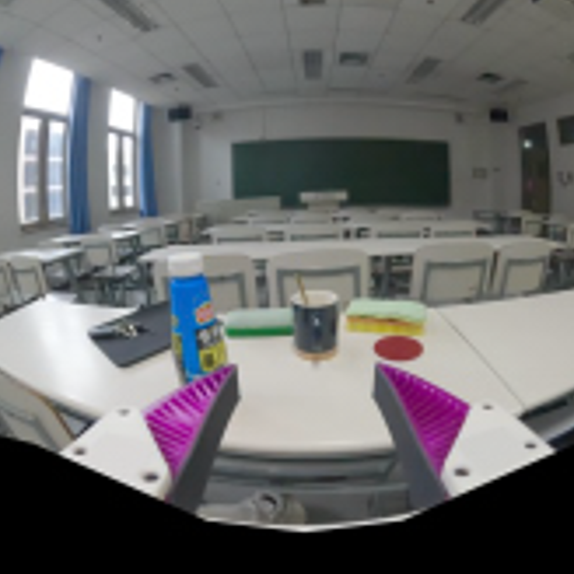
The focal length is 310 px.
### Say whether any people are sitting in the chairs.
No, the chairs are all empty.

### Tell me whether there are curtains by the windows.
Yes, blue curtains.

### Which sits in front relative to the camera, the blue bottle at (190, 316) or the dark cup at (316, 320)?
the blue bottle

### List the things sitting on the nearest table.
Blue bottle, dark cup, sponge, green block-like item, red disc, dark mat with metallic items

